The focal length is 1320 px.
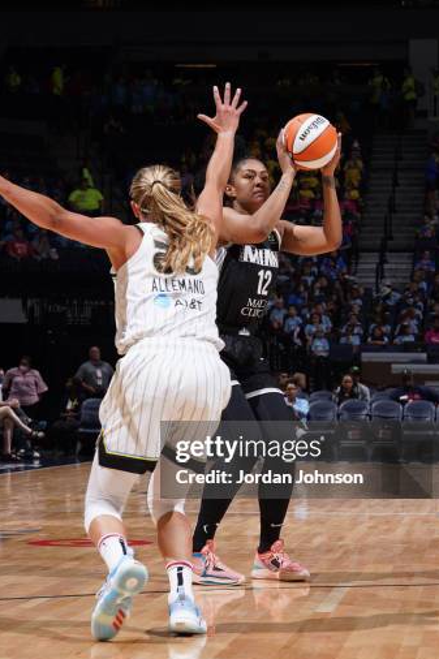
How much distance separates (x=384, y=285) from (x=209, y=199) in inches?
738

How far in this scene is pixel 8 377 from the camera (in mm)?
19928

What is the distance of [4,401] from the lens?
1876cm

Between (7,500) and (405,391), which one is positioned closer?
(7,500)

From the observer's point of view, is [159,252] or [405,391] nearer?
[159,252]

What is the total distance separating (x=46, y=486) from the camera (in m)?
13.7

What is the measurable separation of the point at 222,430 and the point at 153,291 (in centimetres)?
183

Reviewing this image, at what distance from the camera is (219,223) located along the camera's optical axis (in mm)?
5316

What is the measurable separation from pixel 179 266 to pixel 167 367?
1.30 ft

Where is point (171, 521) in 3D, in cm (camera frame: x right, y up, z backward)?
(-19, -75, -515)

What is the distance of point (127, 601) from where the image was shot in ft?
15.6

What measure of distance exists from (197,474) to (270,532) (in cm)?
156

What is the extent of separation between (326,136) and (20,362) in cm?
1597

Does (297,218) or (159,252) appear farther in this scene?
(297,218)

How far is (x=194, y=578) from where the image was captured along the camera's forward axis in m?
6.54

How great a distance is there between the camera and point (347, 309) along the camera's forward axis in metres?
22.8

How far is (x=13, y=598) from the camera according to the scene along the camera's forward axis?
6035 millimetres

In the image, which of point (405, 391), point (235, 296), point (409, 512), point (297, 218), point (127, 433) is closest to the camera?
point (127, 433)

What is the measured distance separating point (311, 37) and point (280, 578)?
27.4 metres

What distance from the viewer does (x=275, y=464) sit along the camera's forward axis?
21.2 feet

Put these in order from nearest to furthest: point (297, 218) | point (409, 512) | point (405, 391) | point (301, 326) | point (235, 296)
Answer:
point (235, 296)
point (409, 512)
point (405, 391)
point (301, 326)
point (297, 218)

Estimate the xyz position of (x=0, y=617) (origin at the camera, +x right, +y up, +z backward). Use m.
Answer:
(-0.91, -1.20, -5.48)

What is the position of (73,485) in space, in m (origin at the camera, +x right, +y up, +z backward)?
(-1.53, -1.64, -13.83)
